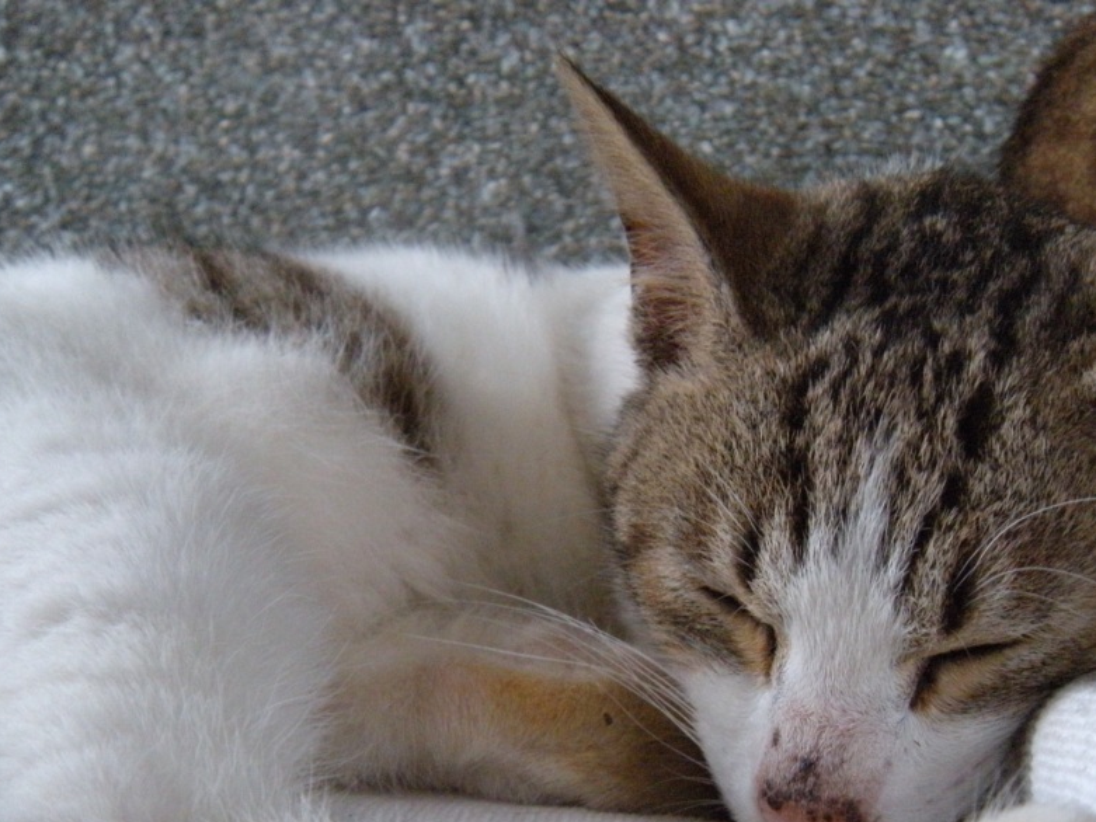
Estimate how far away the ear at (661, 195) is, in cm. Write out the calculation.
Edge pixels: (562, 54), (650, 375)
Actual span ~ 5.7 cm
Span in pixels = sqrt((650 - 562)**2 + (375 - 54)**2) = 333 px
Focal length ~ 1450 px
Depth = focal length * actual span / span in pixels = 1450 * 5.7 / 333 = 24.8 cm
